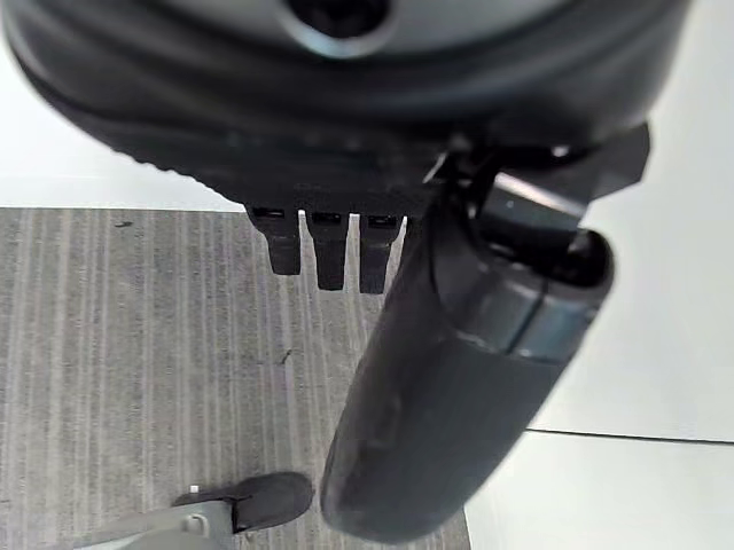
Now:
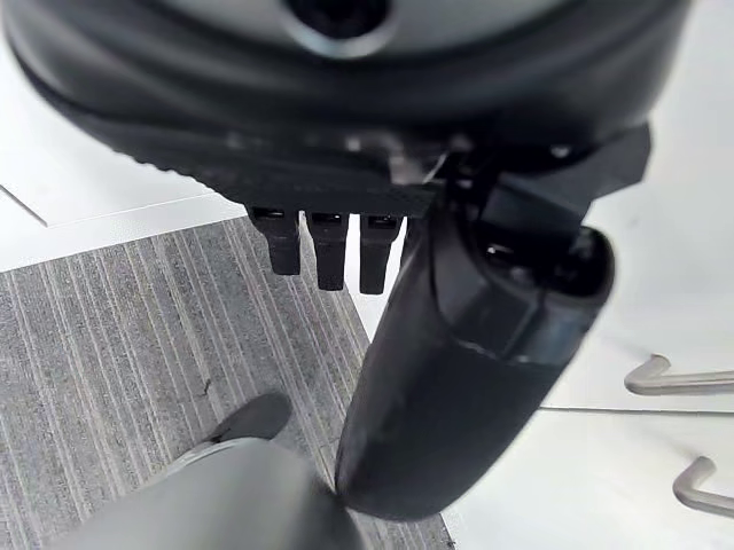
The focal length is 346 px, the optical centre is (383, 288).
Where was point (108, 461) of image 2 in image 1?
[185, 399]
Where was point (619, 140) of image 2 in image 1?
on the gripper
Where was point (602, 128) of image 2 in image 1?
on the gripper
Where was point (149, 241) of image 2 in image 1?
hidden
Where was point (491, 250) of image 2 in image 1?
on the gripper
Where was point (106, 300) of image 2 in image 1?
[222, 256]
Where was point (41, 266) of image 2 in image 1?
[178, 213]
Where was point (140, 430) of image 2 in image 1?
[220, 379]
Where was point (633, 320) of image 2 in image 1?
out of view
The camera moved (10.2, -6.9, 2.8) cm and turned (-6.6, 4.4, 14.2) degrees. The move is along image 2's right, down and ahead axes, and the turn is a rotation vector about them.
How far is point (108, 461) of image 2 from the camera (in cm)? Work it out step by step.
Same point in image 1: (185, 399)
Lens distortion: small
With the camera's turn undone = (185, 399) rotated by (6.6, -4.4, -14.2) degrees = (186, 409)
Shift in x = 186 − 108 = 78 px
Pixels from centre = 186 − 383 = -197 px
Depth = (focal length × move right − pixels from centre × move ahead) ÷ shift = (346 × 10.2 − (-197) × 2.8) ÷ 78 = (3529.2 − (-551.6)) ÷ 78 = 4080.8 ÷ 78 = 52.3 cm
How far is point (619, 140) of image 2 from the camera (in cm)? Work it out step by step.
Same point in image 1: it moves with the camera, so can't triangulate
Depth by eye ≈ 4.7 cm
